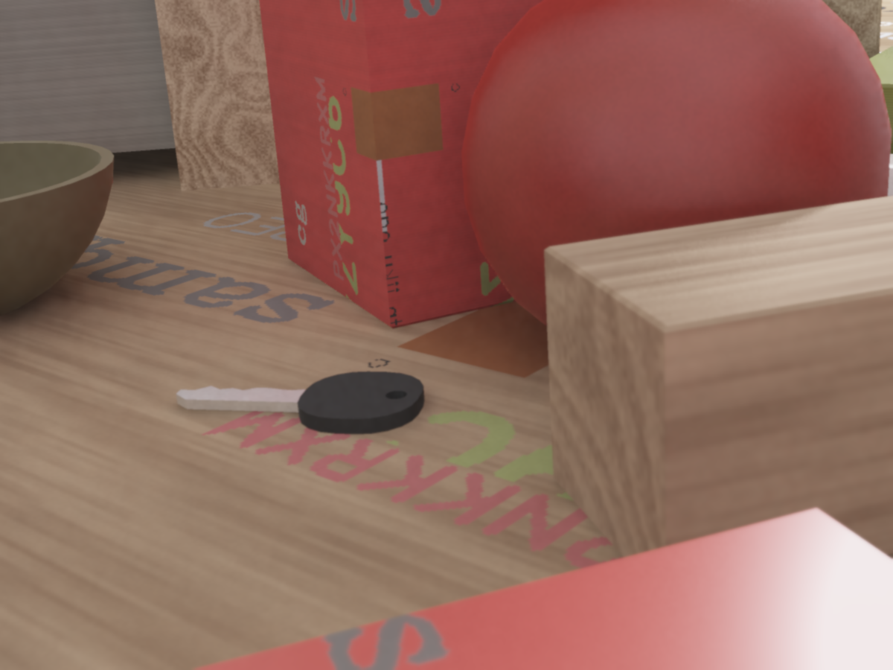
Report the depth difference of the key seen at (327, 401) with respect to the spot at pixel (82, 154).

-98 mm

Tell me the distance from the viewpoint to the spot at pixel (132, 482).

209 mm

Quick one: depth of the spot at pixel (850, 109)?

210 mm

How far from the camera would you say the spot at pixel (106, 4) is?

416 mm

